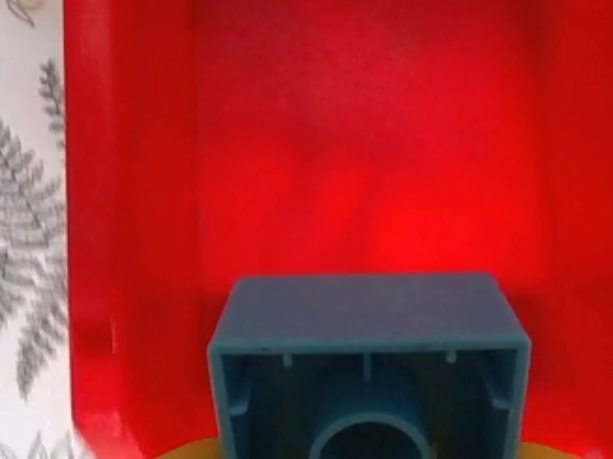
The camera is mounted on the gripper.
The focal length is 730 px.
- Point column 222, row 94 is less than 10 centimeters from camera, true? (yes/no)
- No
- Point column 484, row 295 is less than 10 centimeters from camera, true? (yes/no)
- Yes
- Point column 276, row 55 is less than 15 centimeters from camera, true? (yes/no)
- No
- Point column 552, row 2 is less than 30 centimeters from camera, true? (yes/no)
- Yes
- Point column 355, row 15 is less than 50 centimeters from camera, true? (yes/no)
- Yes
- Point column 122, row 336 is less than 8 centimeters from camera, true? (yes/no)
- No
